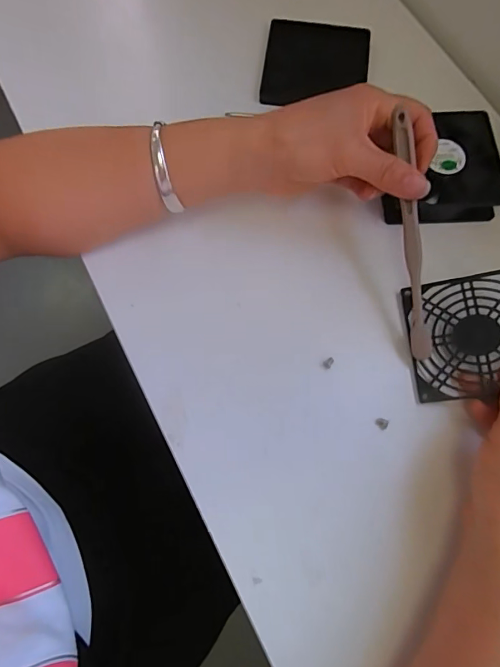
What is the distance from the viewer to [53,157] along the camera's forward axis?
29.3cm

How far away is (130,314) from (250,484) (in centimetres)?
16.1

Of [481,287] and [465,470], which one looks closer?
[465,470]

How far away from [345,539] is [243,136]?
285 mm

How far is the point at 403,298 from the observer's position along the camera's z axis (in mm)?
334

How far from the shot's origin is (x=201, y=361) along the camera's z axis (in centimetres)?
31.6

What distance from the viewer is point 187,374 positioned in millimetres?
312

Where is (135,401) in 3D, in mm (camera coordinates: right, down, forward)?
(-155, 94, 530)

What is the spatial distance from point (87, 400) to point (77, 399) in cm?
1.3

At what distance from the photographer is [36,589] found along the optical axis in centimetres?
24.2

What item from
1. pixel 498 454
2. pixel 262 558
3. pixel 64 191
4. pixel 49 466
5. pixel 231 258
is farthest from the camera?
pixel 49 466

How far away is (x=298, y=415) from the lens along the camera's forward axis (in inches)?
11.91

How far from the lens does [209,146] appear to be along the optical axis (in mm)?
293

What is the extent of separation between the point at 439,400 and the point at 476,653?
0.154m

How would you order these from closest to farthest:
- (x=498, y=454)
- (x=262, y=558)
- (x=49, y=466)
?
(x=498, y=454)
(x=262, y=558)
(x=49, y=466)

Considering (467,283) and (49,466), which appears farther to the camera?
(49,466)

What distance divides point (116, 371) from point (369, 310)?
36.2cm

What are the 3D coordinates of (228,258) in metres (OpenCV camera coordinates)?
(-0.019, -0.060, 0.339)

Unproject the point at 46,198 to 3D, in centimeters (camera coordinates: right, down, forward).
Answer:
(-14.8, -9.6, 29.4)

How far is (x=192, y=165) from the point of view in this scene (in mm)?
299

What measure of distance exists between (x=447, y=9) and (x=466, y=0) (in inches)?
0.93

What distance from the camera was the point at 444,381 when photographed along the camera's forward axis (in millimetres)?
306

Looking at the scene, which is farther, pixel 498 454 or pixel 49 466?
pixel 49 466
